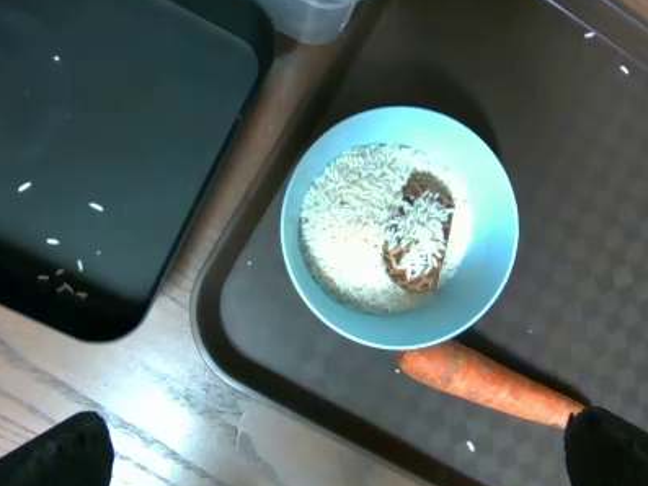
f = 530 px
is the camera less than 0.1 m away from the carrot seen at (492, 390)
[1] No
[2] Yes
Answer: [1] No
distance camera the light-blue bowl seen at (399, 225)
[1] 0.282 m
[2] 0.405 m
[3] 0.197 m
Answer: [1] 0.282 m
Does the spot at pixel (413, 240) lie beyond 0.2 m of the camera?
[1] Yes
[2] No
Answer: [1] Yes
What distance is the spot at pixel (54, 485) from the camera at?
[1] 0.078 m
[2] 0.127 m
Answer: [1] 0.078 m
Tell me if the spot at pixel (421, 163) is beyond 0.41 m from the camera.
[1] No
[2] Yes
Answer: [1] No
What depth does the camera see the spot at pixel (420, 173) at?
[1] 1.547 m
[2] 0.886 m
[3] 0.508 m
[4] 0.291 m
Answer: [4] 0.291 m
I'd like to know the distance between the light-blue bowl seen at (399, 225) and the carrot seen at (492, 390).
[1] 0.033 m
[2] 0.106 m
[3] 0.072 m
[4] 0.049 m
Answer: [2] 0.106 m
